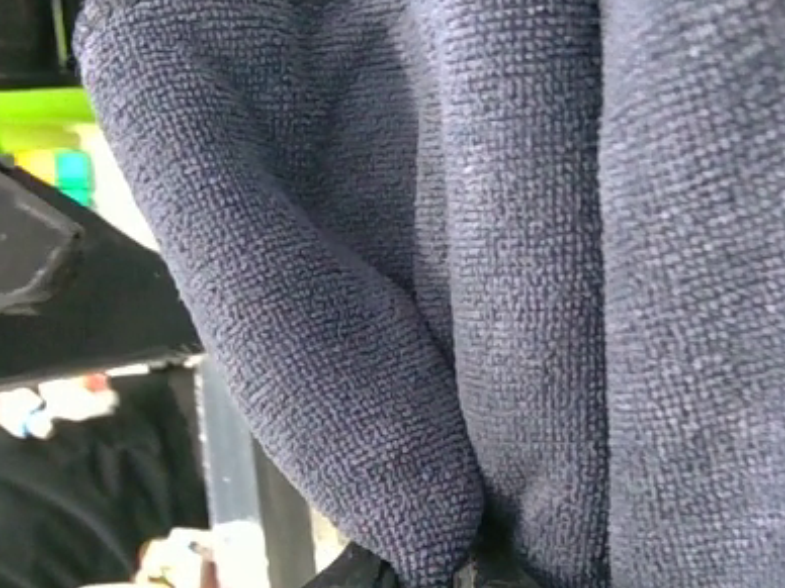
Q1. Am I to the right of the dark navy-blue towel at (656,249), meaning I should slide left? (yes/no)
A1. no

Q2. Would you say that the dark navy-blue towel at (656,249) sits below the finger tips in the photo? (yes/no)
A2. no

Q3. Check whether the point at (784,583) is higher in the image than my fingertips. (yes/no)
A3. no

